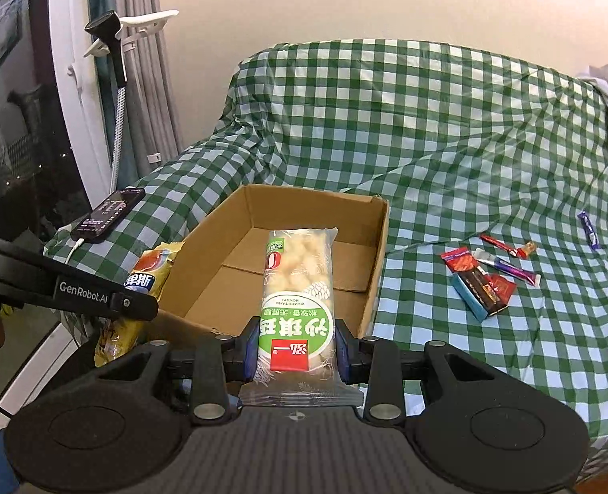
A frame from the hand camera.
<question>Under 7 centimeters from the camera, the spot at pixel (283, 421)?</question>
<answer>yes</answer>
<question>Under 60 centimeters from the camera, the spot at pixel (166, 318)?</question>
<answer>yes</answer>
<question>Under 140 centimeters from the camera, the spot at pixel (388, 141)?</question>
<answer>yes</answer>
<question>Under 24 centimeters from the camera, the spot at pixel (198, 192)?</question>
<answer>no</answer>
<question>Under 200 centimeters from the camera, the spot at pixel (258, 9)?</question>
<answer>yes</answer>
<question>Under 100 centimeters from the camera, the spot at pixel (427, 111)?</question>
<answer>yes</answer>
